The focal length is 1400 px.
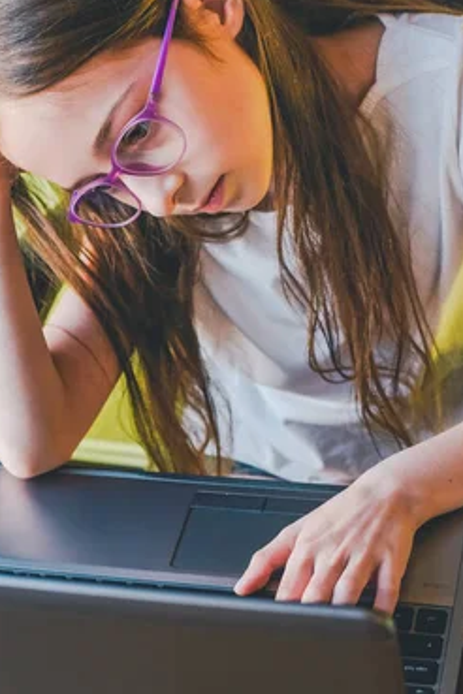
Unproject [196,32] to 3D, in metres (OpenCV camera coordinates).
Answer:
(-0.03, -0.23, 1.02)

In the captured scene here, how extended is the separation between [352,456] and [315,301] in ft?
0.62

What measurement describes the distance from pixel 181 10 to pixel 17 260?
0.30 metres

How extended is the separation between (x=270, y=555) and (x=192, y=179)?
11.8 inches

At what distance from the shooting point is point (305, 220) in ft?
3.98

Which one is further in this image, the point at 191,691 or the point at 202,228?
the point at 202,228

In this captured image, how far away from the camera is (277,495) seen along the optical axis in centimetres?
100

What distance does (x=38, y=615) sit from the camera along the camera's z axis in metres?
0.70

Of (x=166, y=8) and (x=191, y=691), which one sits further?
(x=166, y=8)

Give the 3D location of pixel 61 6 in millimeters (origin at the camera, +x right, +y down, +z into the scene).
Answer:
(-120, -241, 978)

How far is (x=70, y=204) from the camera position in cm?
111

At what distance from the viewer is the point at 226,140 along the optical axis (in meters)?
1.05

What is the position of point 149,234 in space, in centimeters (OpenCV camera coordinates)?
(-7, -10, 127)

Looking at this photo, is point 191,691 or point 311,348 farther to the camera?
point 311,348

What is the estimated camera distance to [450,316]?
138 centimetres

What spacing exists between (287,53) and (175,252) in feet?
0.81

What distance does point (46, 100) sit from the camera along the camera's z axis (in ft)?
3.26

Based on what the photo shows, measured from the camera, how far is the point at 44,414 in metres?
1.17

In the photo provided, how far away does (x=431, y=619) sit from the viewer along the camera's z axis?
90cm

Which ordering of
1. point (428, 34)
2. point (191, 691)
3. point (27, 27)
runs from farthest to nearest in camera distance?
point (428, 34), point (27, 27), point (191, 691)

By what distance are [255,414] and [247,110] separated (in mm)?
419

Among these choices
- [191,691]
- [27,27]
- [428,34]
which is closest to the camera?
[191,691]

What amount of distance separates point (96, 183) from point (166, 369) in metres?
0.35
